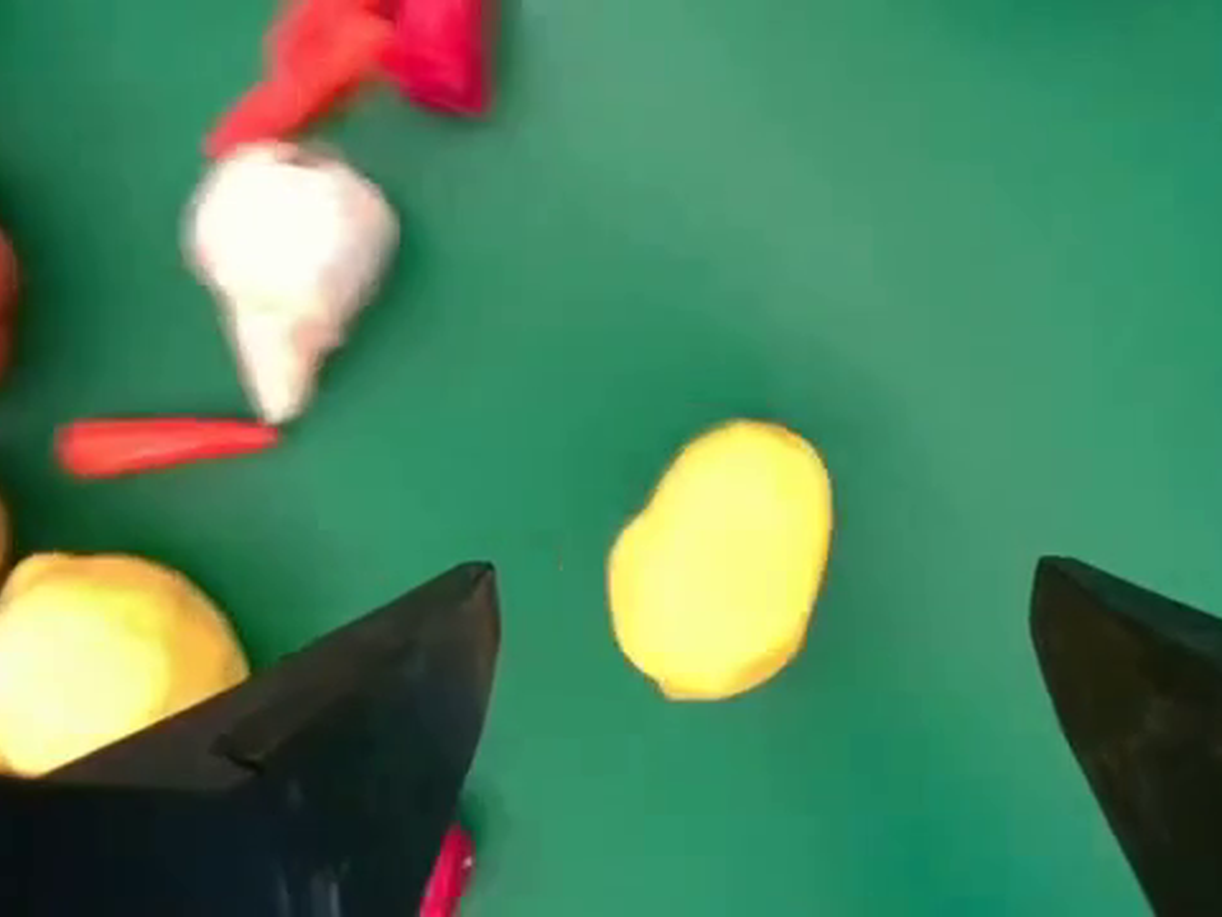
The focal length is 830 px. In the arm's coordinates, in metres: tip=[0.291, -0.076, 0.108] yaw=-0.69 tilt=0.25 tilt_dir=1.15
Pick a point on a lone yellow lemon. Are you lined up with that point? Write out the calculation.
Lone yellow lemon: pixel (724, 559)
Going straight down, the gripper lands at: (750, 490)
Offset right in the picture: about -0.006 m
Offset up in the picture: about -0.016 m
Picture right, in the arm's axes = (cos(yaw), sin(yaw)) = (cos(-0.69), sin(-0.69)) = (0.771, -0.637)
Picture up, in the arm's axes = (-sin(yaw), cos(yaw)) = (0.637, 0.771)
Move = offset right * picture right + offset up * picture up = -0.006 * (0.771, -0.637) + (-0.016) * (0.637, 0.771) = (-0.015, -0.009) m
Target = tip + move = (0.291, -0.076) + (-0.015, -0.009) = (0.276, -0.085) m
Length of the move = sqrt((-0.015)^2 + (-0.009)^2) = 0.017 m
Lined up (within 0.02 m)? 0.017 < 0.02, so yes
